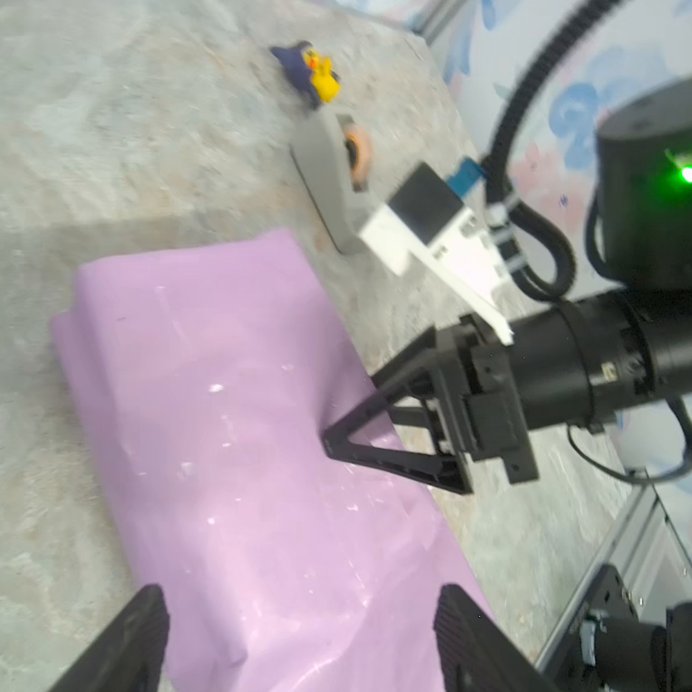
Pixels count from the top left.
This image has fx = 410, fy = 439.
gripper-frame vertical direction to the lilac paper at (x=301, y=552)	down
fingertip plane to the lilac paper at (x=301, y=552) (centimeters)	9
